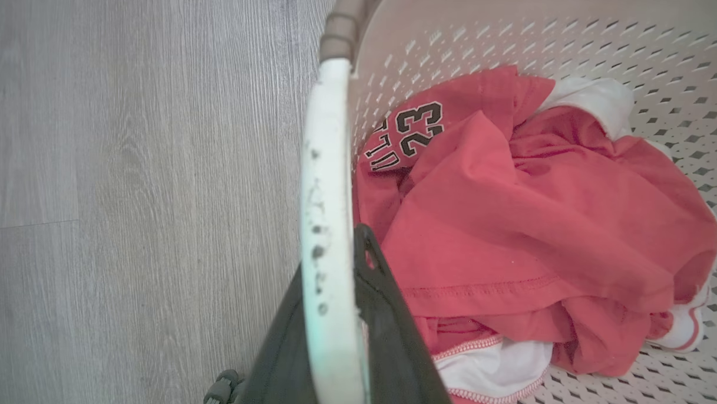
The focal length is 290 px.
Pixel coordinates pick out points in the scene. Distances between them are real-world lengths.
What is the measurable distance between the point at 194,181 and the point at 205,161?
0.095 ft

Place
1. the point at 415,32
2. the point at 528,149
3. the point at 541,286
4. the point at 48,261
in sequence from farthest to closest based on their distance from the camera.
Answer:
the point at 48,261 → the point at 528,149 → the point at 541,286 → the point at 415,32

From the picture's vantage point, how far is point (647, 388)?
166mm

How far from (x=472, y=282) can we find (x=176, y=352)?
1.240ft

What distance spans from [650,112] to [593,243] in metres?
0.140

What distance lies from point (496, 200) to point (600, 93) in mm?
123

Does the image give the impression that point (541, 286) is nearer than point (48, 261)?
Yes

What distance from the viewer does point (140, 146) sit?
352 millimetres

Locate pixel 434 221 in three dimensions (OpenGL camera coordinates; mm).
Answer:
(40, -10, -154)

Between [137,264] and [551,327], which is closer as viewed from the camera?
[551,327]

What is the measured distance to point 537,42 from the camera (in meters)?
0.157

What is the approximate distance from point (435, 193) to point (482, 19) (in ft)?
0.289

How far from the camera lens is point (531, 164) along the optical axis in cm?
17.7

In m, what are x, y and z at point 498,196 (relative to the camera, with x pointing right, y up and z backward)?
(0.067, 0.003, -0.139)

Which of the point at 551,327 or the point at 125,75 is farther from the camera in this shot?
the point at 125,75

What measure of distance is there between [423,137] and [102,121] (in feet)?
1.352

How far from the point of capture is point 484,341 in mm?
165

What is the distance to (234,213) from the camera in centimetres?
36.1

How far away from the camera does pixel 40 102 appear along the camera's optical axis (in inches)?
13.46

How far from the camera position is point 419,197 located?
154 millimetres

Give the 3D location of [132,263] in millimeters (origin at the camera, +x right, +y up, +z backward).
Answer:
(-283, -77, -348)

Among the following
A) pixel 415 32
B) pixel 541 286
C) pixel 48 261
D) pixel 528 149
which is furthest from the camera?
pixel 48 261

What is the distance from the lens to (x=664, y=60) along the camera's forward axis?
0.169m
